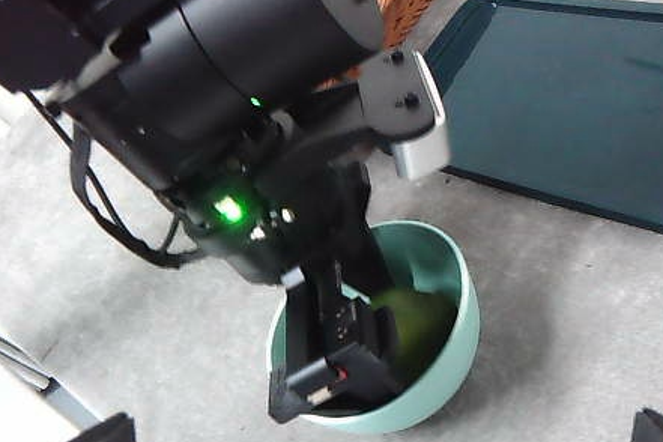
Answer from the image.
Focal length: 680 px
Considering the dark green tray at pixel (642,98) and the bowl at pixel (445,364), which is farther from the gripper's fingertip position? dark green tray
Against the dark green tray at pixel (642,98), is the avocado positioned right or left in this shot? left
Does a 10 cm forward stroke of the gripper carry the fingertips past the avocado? No
